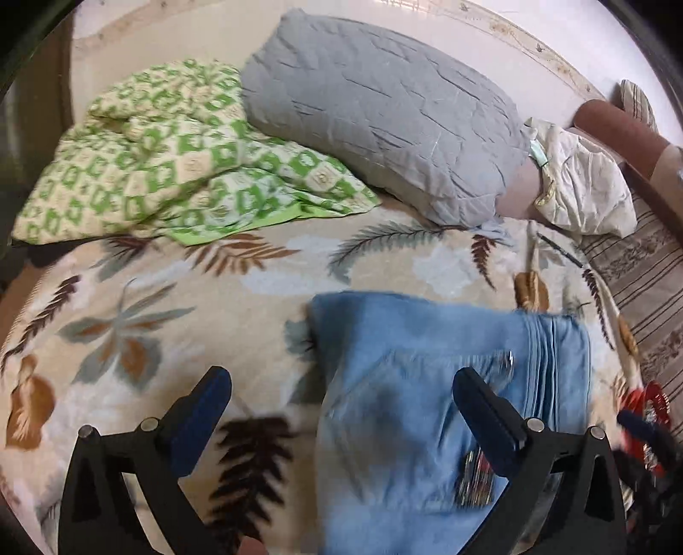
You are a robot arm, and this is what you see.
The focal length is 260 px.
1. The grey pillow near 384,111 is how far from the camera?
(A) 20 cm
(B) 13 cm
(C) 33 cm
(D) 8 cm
C
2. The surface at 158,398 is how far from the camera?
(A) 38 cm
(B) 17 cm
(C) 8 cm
B
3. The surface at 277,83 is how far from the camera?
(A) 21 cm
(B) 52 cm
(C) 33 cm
C
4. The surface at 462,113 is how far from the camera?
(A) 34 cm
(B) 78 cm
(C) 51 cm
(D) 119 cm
A
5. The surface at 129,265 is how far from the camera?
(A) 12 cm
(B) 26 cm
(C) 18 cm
B
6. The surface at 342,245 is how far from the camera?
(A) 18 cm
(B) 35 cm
B
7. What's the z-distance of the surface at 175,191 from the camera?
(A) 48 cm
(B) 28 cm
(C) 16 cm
B
